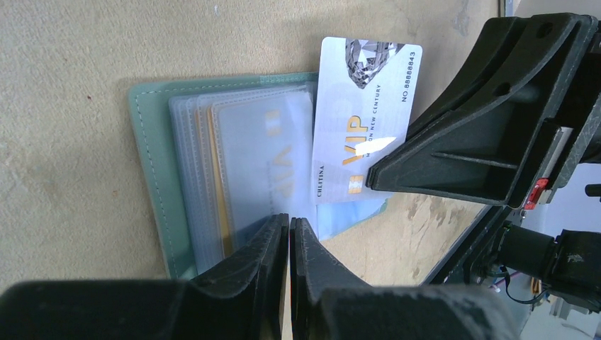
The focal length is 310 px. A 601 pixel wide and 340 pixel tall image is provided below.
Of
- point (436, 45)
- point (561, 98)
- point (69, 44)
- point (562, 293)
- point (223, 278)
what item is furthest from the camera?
point (562, 293)

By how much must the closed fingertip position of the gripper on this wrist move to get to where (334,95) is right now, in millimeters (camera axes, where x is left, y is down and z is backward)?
(-22, -61, -2)

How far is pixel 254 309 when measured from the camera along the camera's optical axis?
73 millimetres

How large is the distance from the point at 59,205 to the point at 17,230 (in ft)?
0.044

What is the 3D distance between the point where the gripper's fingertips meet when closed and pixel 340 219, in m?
0.055

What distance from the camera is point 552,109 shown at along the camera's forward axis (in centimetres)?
15.7

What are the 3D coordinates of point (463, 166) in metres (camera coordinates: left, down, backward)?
(-0.092, -0.003, -0.176)

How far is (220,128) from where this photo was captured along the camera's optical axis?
12.0 cm

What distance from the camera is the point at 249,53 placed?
5.55 inches

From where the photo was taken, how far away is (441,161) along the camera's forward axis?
17.1 centimetres

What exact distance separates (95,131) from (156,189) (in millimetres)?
31

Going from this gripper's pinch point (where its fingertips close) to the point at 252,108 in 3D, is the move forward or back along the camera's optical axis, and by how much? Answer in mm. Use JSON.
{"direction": "back", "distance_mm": 20}

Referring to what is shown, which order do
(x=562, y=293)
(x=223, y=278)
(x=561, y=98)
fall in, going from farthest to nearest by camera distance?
(x=562, y=293), (x=561, y=98), (x=223, y=278)

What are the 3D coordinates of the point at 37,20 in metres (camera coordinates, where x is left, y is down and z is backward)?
(0.082, -0.046, -0.093)

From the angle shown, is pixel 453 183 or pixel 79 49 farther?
pixel 453 183

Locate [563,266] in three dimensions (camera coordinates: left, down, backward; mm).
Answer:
(-325, 119, -379)

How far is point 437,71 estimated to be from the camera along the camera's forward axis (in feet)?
0.832

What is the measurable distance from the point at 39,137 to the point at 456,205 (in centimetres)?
36.5

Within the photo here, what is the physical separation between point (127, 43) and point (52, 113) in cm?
3.5

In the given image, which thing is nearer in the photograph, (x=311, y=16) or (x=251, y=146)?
(x=251, y=146)

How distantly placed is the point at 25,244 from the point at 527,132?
0.751 ft

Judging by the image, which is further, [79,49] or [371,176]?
[371,176]

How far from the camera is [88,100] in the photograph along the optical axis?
0.106 metres

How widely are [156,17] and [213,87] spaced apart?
0.107 ft

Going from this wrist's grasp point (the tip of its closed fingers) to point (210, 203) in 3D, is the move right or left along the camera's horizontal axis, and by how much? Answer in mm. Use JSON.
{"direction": "left", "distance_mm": 32}

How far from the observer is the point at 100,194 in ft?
0.377

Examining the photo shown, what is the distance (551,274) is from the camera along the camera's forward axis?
39.2cm
